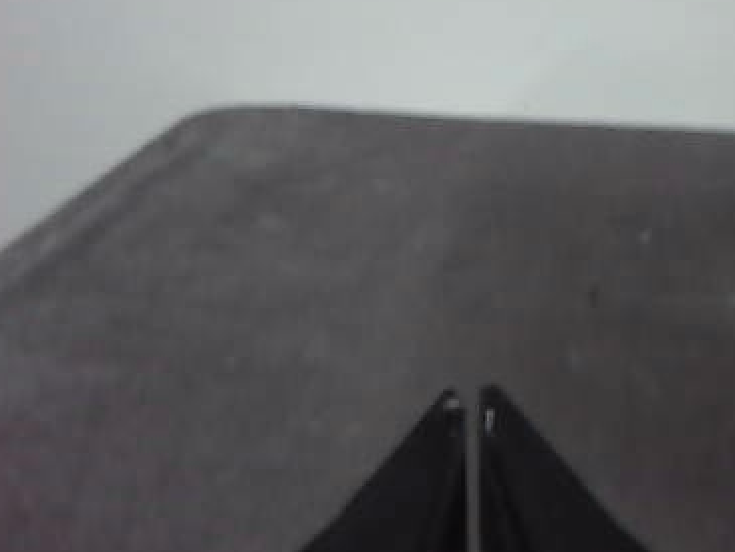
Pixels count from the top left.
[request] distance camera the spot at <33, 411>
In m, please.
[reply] 0.433 meters from the camera.
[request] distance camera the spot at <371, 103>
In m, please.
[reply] 0.765 meters from the camera.
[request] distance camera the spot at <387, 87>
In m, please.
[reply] 0.754 meters from the camera.
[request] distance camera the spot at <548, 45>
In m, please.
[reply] 0.703 meters from the camera.
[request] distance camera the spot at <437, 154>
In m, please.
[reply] 0.681 meters from the camera.
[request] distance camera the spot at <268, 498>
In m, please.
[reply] 0.374 meters from the camera.
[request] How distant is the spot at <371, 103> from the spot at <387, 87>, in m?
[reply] The distance is about 0.021 meters.
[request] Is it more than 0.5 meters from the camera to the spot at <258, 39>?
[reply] yes
